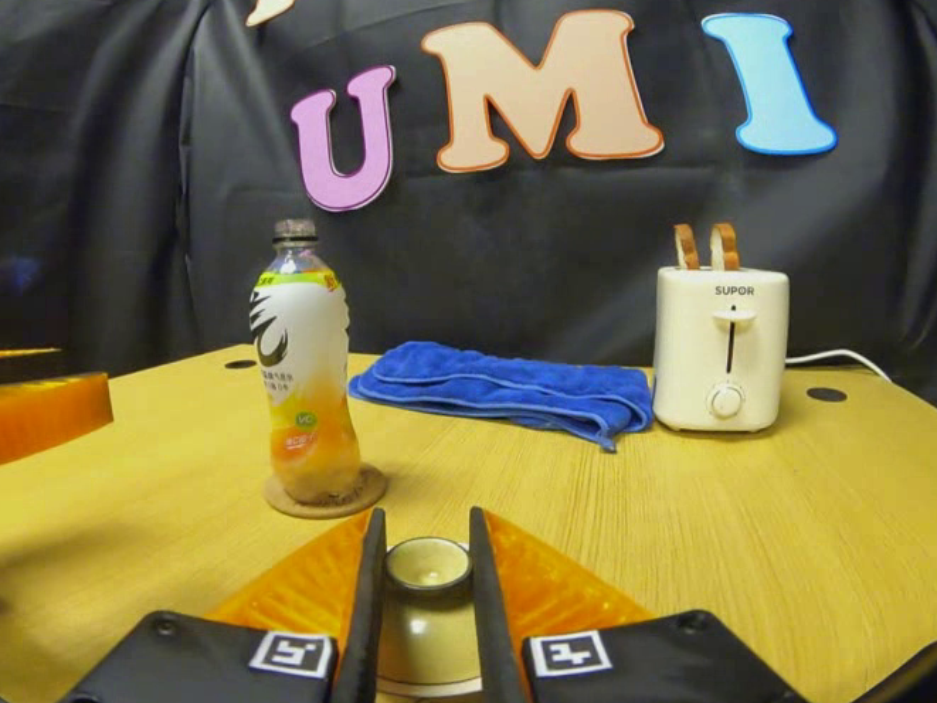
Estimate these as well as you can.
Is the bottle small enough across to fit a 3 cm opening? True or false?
False
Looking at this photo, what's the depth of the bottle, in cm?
About 25.7 cm
